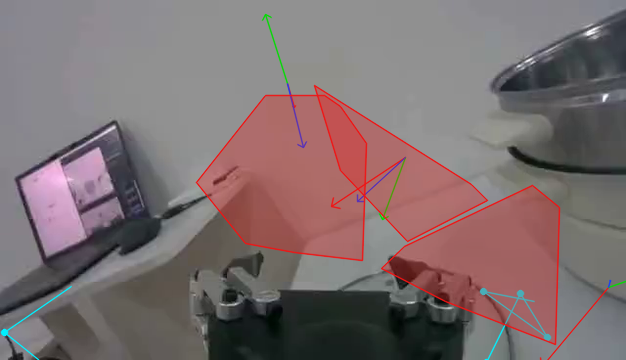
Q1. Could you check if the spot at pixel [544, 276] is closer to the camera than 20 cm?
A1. no

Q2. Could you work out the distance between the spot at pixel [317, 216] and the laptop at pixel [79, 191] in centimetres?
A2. 58.5 cm

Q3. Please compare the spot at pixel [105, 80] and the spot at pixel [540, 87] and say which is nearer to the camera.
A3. the spot at pixel [540, 87]

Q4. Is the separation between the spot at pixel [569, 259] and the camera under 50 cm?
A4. yes

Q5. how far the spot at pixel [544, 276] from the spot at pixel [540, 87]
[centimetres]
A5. 22.2 cm

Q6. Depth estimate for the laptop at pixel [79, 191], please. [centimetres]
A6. 78.3 cm

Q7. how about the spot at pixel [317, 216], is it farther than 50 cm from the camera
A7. yes

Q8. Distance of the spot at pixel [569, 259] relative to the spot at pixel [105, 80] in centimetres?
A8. 90.9 cm

